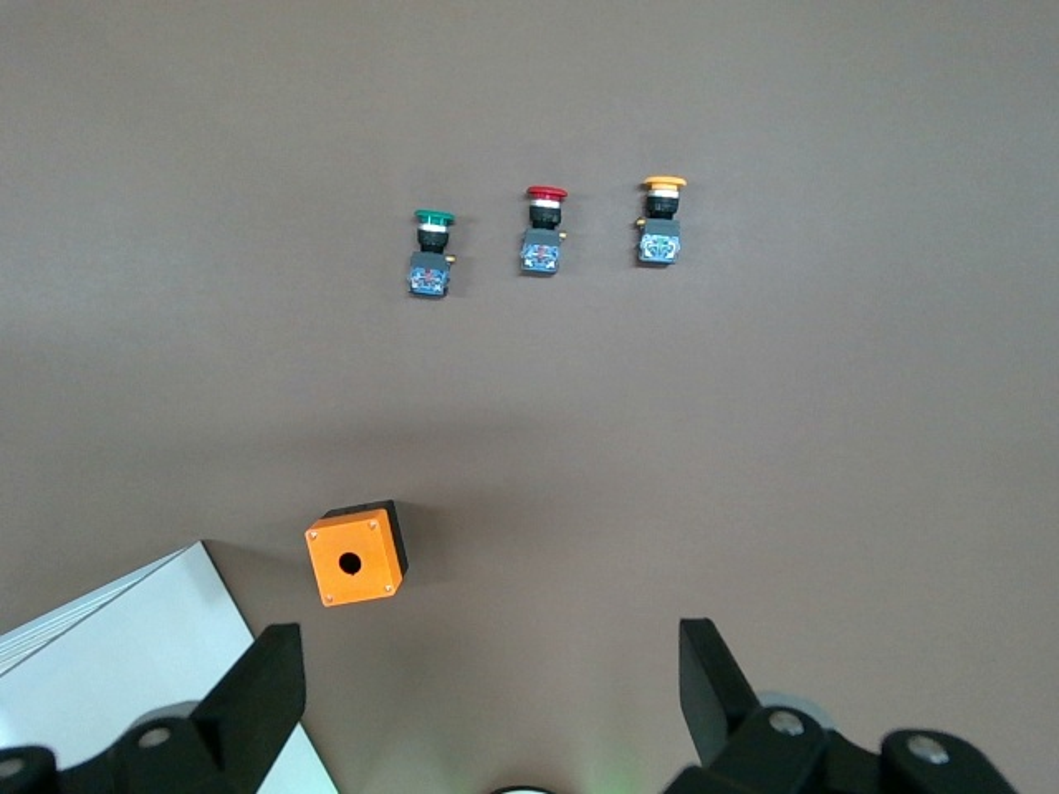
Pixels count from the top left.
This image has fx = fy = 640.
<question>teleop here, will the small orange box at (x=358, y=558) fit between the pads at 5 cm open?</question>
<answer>nope</answer>
